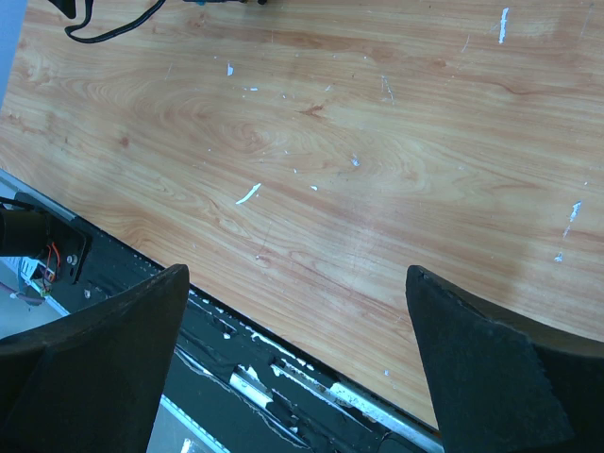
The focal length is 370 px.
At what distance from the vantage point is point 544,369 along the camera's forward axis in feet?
0.217

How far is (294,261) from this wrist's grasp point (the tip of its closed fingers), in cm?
18.4

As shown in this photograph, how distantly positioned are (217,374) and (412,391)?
0.621ft

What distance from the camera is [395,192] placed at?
0.293m

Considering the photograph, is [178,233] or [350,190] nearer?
[350,190]

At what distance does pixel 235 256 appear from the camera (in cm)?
36.4

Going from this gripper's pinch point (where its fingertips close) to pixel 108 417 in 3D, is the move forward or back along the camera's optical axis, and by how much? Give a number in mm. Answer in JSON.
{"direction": "back", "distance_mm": 62}

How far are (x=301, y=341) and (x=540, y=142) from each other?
0.785ft

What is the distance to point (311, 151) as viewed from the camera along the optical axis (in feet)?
1.088

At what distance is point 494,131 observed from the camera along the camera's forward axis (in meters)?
0.263

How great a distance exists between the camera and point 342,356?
30.5 centimetres

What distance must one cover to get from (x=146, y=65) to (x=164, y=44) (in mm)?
36

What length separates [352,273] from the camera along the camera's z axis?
1.002 feet

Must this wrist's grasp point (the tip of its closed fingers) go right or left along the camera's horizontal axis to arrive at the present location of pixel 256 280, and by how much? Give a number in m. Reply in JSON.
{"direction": "left", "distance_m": 0.035}

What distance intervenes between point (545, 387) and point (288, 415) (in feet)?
0.977

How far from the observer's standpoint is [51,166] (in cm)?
53.4

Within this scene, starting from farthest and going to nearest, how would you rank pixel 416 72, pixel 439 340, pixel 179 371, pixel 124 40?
pixel 124 40
pixel 179 371
pixel 416 72
pixel 439 340

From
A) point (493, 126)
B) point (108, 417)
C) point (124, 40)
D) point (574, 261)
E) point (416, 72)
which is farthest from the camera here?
point (124, 40)

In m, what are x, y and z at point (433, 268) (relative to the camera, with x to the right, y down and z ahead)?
(0.101, 0.033, 0.276)

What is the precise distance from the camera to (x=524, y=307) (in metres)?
0.246

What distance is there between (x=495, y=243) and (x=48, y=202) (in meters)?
0.574

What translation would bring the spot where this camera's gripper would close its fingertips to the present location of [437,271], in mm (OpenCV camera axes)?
(110, 16, 125)

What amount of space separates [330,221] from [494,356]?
238 millimetres

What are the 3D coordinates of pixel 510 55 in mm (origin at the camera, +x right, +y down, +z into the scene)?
(152, -122, 261)

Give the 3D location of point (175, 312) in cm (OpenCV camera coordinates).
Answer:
(-4.6, 3.3, 13.4)

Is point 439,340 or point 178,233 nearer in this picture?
point 439,340

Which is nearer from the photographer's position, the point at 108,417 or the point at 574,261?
the point at 108,417
